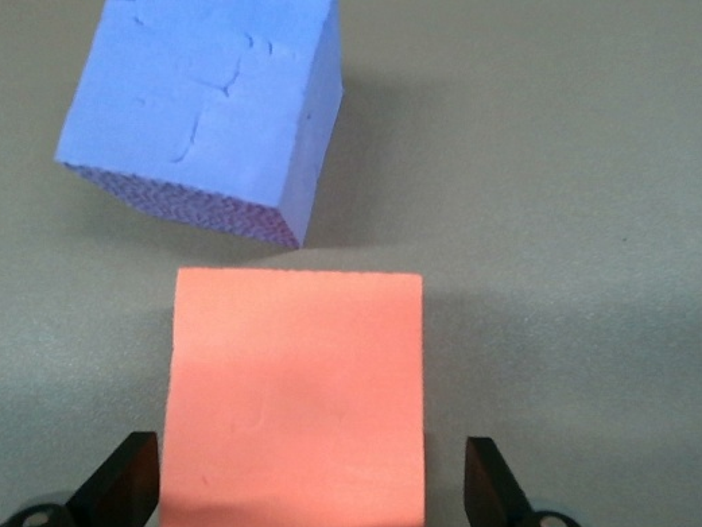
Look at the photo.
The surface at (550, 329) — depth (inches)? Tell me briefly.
Estimated at 7.1 inches.
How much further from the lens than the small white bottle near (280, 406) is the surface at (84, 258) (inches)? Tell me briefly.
I can't see the small white bottle here.
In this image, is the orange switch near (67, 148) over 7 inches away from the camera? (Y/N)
I don't see the orange switch anywhere in the frame.
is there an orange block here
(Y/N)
Y
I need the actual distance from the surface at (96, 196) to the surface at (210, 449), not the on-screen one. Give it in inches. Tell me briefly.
Around 4.5 inches.
